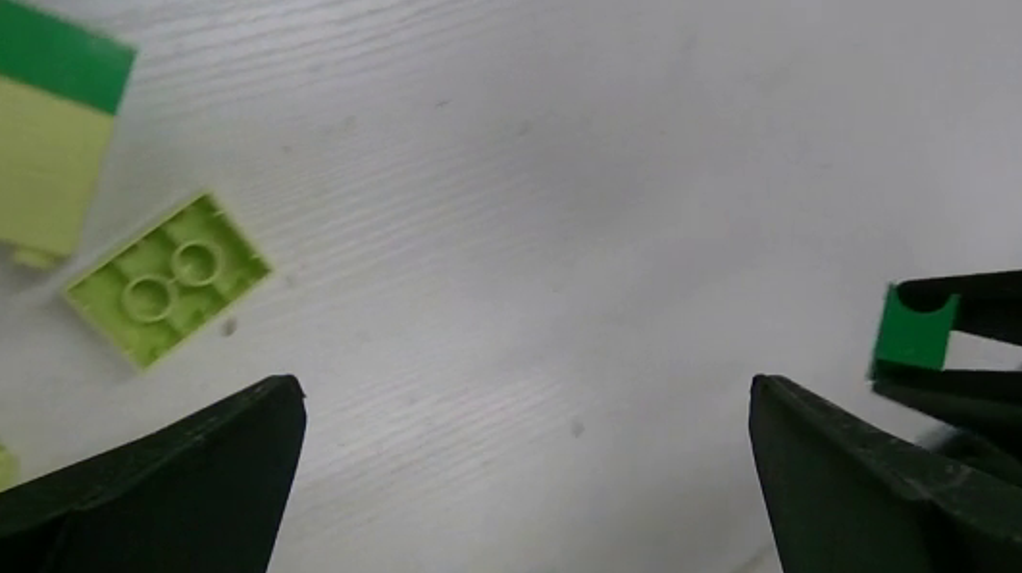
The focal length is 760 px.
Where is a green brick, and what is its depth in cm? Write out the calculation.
Location: (29, 45)
Endpoints: (42, 90), (66, 21)
Size in pixels = √((66 − 42)² + (90 − 21)²) = 73 px
Real size ≈ 1.8 cm
Distance from the camera = focal length × real size / size in pixels = 760 × 1.8 / 73 = 18.7 cm
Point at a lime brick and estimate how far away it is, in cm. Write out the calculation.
Location: (187, 270)
Endpoints: (102, 331), (238, 230)
Size in pixels = √((238 − 102)² + (331 − 230)²) = 169 px
Real size ≈ 4.6 cm
Distance from the camera = focal length × real size / size in pixels = 760 × 4.6 / 169 = 20.7 cm
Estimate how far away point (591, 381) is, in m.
0.318
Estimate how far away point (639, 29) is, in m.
0.312
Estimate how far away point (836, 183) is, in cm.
38.4
